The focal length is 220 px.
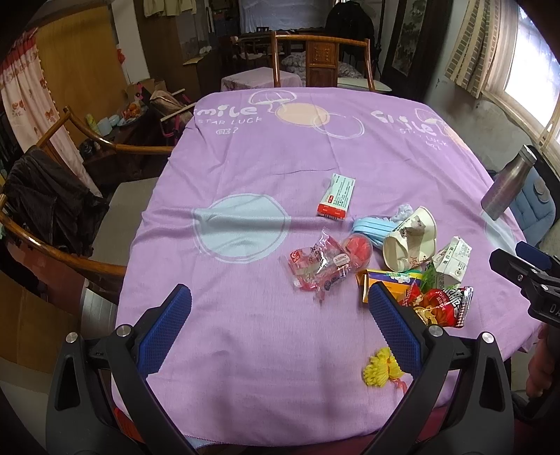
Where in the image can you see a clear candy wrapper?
(317, 264)

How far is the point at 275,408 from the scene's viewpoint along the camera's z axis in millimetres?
186

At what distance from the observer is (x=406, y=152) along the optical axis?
1.489ft

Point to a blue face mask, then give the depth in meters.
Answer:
[371, 228], 0.297 meters

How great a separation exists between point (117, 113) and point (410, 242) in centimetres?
243.3

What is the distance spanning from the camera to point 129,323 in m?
0.234

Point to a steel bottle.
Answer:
(508, 182)

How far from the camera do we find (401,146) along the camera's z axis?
0.467m

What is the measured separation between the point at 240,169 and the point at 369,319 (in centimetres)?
35.3

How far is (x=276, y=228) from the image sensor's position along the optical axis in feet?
1.095

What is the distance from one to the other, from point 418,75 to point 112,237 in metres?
2.273

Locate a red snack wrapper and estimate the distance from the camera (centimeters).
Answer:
(439, 306), 19.0 centimeters

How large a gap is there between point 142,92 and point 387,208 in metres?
1.714

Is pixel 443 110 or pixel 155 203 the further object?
pixel 443 110

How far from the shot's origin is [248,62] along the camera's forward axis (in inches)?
95.23

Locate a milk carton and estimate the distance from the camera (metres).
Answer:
[453, 261], 0.185 metres

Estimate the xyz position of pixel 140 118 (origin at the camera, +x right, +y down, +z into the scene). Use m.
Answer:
(-1.218, -0.932, 1.420)

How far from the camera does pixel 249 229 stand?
1.092 ft

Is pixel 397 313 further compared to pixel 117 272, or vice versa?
pixel 117 272

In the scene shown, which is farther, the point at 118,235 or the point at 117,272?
the point at 118,235

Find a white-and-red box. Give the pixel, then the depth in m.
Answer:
(338, 196), 0.334 m

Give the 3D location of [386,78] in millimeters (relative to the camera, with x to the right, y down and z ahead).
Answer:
(1078, -1484, 1607)

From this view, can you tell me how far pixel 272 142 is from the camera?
472 mm
